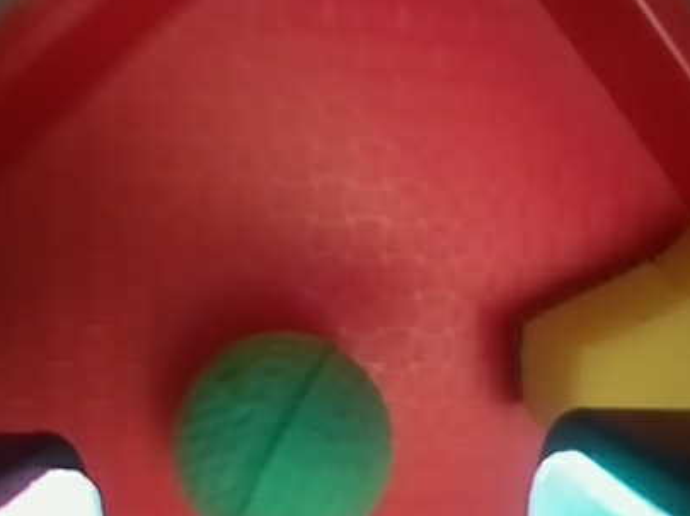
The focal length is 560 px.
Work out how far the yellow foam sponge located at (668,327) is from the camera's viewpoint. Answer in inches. 4.9
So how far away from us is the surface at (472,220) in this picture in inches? 5.4
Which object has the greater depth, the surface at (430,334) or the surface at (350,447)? surface at (430,334)
